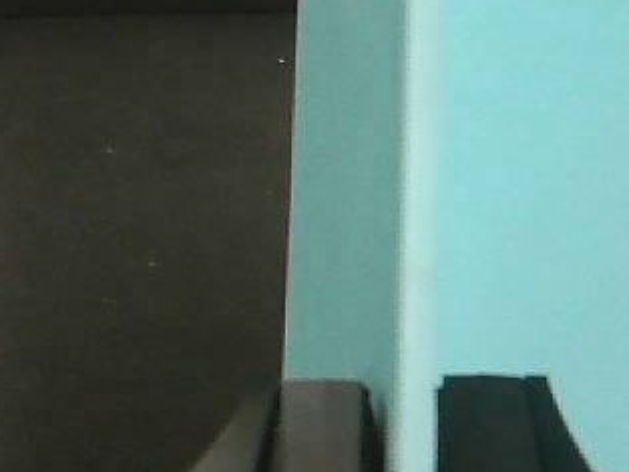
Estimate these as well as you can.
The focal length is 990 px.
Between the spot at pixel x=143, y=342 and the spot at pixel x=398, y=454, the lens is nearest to the spot at pixel x=398, y=454.
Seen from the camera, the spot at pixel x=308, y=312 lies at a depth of 7.0 inches.
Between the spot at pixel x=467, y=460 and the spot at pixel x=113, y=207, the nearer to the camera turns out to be the spot at pixel x=467, y=460.
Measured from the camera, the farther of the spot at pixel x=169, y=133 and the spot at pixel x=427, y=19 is the spot at pixel x=169, y=133.
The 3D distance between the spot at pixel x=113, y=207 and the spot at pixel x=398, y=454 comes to 24.9 inches.
